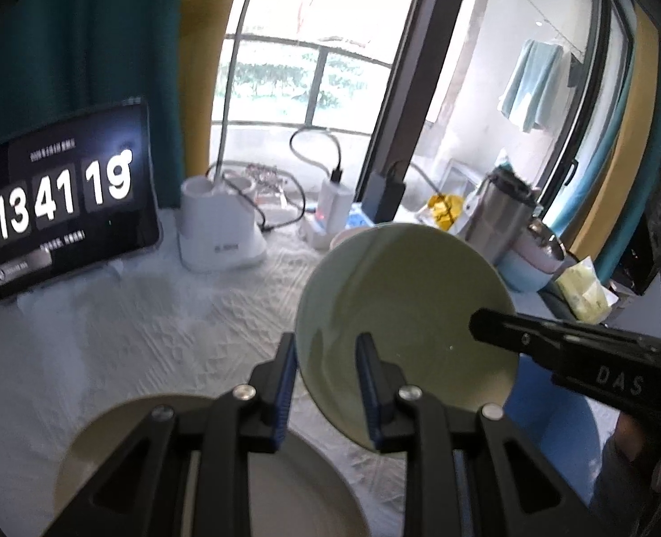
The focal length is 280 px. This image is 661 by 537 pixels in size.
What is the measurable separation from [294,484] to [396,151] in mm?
524

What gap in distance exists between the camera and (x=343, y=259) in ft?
0.450

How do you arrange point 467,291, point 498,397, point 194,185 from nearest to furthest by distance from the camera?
point 498,397 → point 467,291 → point 194,185

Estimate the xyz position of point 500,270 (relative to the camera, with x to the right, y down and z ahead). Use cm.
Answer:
(27.5, 0.2, 38.4)

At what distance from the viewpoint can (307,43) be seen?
132.4 cm

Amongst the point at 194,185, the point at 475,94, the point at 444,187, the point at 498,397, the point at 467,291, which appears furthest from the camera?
the point at 444,187

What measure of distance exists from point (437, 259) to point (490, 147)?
2.592 metres

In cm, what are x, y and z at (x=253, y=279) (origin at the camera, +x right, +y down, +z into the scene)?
(-8.1, 1.2, 28.2)

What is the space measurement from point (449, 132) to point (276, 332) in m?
2.347

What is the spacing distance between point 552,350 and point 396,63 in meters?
0.530

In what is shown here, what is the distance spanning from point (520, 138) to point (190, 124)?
2403 millimetres

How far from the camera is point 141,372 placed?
0.560ft

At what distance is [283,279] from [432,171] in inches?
90.71

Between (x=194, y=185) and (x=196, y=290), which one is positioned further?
(x=194, y=185)

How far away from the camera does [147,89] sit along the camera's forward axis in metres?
0.198

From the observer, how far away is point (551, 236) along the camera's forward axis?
0.355 meters

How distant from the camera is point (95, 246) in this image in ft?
0.691

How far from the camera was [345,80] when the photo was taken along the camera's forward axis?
1613mm

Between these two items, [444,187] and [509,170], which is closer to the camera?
[509,170]

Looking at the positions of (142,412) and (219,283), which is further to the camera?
(219,283)

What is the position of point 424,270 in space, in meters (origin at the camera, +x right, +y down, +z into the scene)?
(0.055, 0.001, 0.153)

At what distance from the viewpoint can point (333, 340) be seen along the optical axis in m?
0.139

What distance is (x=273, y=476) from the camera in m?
0.135
